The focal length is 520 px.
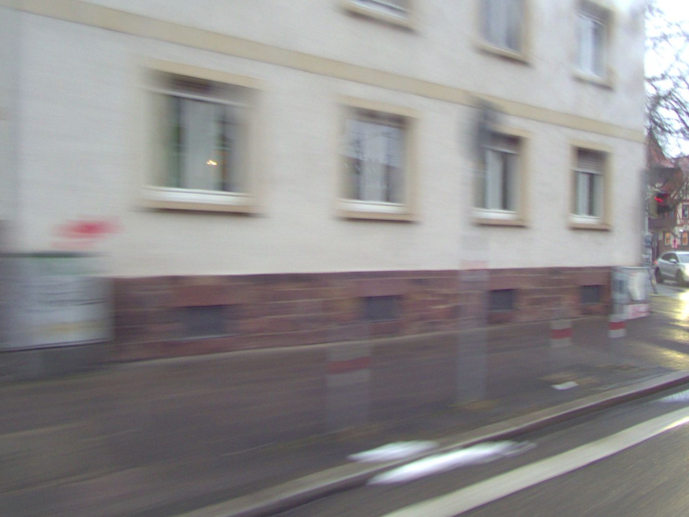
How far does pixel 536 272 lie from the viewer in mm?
9781

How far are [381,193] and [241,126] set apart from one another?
2.59m

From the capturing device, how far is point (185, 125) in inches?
282

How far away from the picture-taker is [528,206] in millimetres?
9697

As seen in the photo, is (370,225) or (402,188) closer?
(370,225)

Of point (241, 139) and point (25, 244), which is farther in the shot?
point (241, 139)

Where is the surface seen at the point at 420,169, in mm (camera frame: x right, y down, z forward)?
(1270, -1412, 8474)

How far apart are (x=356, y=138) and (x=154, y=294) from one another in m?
3.91

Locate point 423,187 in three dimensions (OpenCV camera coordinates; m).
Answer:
(1.33, -1.14, 8.51)

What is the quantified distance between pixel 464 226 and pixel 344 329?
2872 millimetres

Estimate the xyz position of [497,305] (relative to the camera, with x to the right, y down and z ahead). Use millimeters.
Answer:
(2837, 828, 9375)

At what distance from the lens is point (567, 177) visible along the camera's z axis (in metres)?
10.3

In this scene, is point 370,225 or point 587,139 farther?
point 587,139

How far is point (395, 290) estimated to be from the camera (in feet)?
26.9

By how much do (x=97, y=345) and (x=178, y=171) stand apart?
2347 millimetres

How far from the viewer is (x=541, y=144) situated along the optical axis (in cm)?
983

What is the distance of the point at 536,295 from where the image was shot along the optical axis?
978 cm

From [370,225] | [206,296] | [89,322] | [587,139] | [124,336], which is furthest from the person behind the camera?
[587,139]

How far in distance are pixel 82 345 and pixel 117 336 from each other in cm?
50

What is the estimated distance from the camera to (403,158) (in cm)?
851

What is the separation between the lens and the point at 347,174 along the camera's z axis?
8.02 metres

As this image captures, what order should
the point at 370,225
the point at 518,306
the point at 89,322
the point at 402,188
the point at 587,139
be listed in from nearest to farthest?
1. the point at 89,322
2. the point at 370,225
3. the point at 402,188
4. the point at 518,306
5. the point at 587,139

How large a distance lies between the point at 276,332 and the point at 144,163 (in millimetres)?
2671
